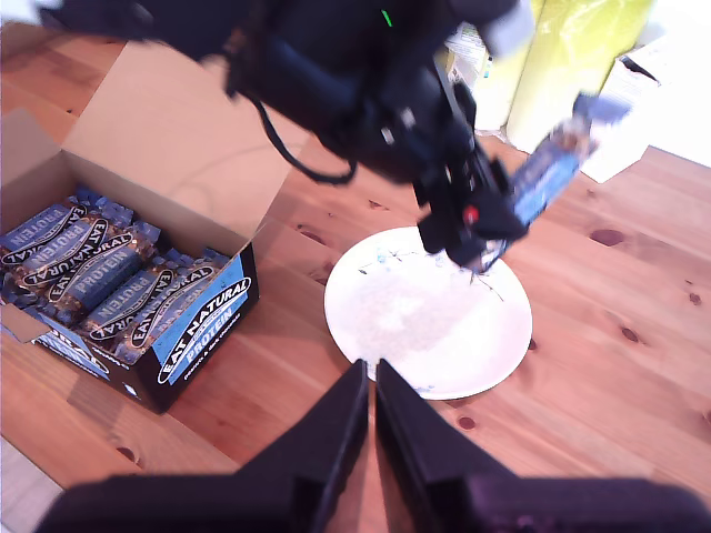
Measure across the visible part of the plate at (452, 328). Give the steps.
Physical size ≈ 19.1 cm
Edges: (329, 279), (525, 353)
Size in the image = √((525 - 329)² + (353 - 279)²) = 210 px
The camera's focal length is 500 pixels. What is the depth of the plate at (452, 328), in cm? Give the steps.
Depth = focal length × physical size / size in the image = 500 × 19.1 / 210 = 45.5 cm
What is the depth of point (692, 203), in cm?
64.1
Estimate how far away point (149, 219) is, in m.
0.50
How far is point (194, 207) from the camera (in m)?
0.45
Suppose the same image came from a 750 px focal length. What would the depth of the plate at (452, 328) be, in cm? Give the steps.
Depth = focal length × physical size / size in the image = 750 × 19.1 / 210 = 68.2 cm
